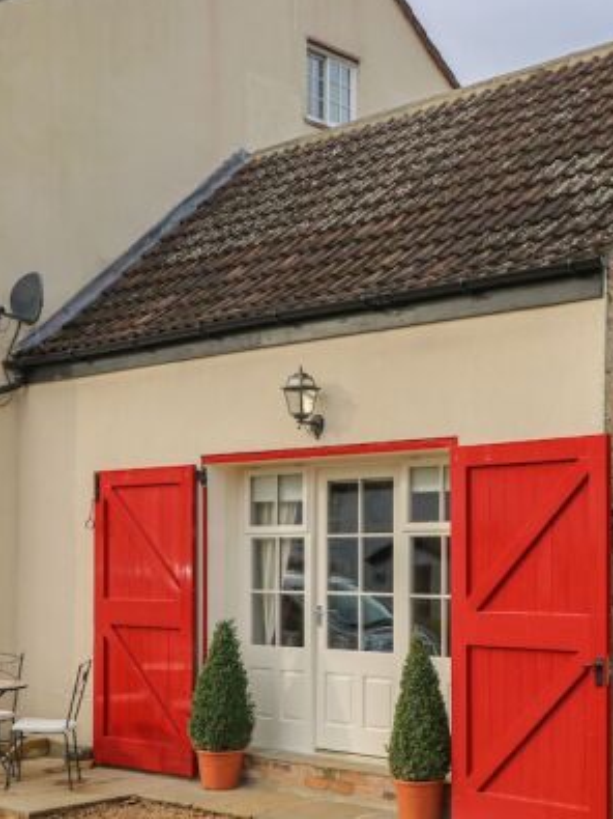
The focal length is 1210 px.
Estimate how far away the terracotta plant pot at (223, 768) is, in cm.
919.5
